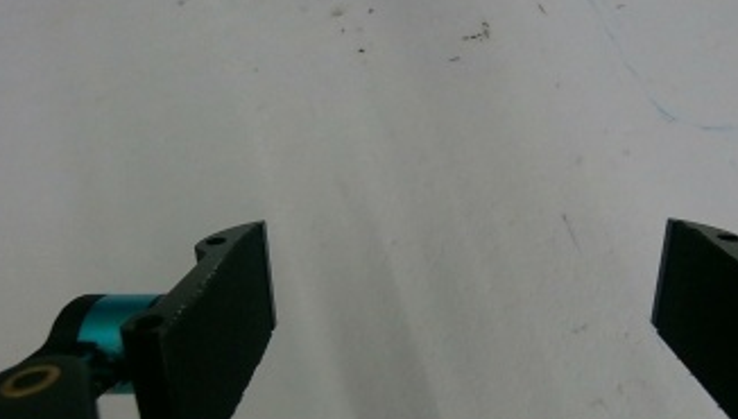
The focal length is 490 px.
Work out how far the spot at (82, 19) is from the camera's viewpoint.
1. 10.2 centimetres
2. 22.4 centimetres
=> 2
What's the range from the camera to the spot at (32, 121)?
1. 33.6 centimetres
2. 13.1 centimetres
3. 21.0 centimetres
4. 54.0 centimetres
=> 3
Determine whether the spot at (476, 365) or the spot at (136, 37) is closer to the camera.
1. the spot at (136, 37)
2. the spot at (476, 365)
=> 2
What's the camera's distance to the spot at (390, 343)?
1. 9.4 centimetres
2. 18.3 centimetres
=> 2
